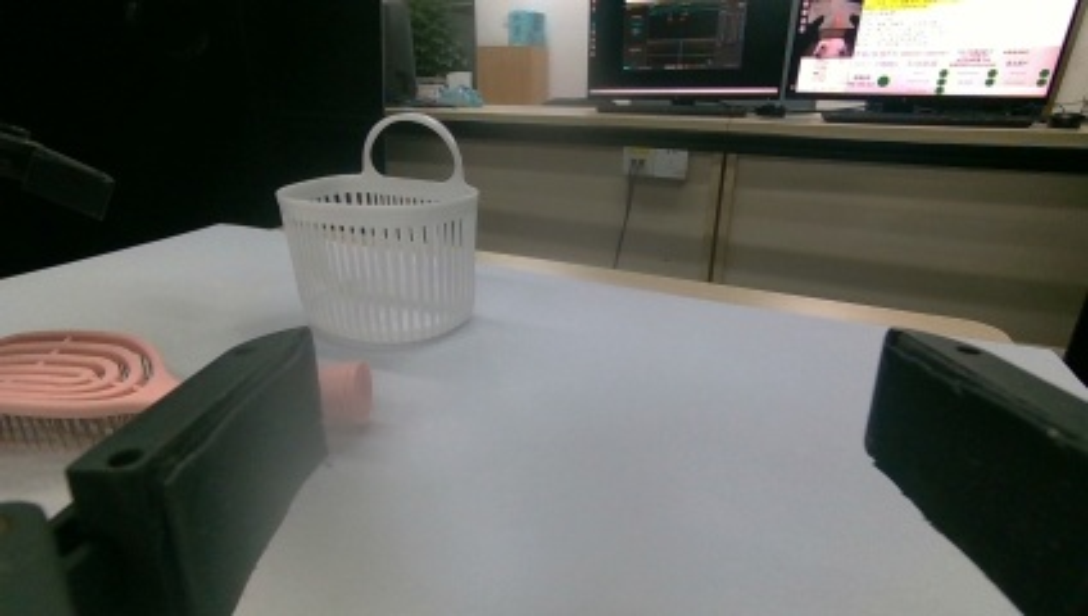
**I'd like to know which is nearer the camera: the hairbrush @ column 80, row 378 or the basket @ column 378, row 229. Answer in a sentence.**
Weighing the hairbrush @ column 80, row 378 against the basket @ column 378, row 229 for camera distance, the nearer is the hairbrush.

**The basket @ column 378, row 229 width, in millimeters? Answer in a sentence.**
To fit around the basket @ column 378, row 229, the fingers should spread 126mm.

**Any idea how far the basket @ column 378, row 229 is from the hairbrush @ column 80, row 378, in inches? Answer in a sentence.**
From the basket @ column 378, row 229 to the hairbrush @ column 80, row 378 it is 6in.

